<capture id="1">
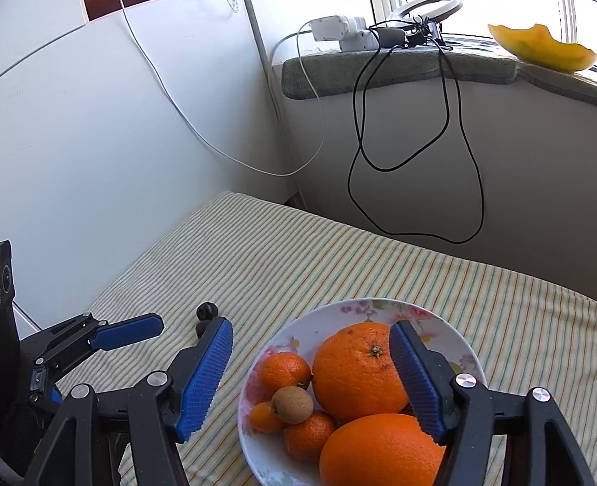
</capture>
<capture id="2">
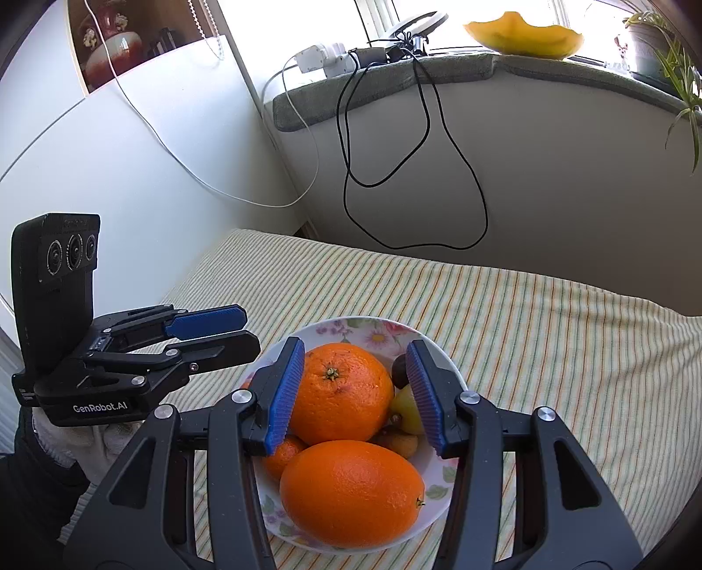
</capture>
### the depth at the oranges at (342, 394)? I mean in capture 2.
13.8 centimetres.

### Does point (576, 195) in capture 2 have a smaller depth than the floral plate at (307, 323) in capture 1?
No.

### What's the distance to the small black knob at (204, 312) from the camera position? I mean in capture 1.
28.0 centimetres.

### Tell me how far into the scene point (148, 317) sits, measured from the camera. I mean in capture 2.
15.1 centimetres.

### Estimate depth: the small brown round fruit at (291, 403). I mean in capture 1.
14.7 centimetres.

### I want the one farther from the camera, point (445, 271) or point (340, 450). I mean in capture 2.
Point (445, 271).

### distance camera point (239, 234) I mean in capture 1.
39.3 centimetres.

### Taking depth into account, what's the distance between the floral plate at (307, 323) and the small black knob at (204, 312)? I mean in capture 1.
12.0 centimetres.

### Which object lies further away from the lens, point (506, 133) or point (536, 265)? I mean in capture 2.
Point (536, 265).

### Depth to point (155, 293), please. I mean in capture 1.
34.1 centimetres.

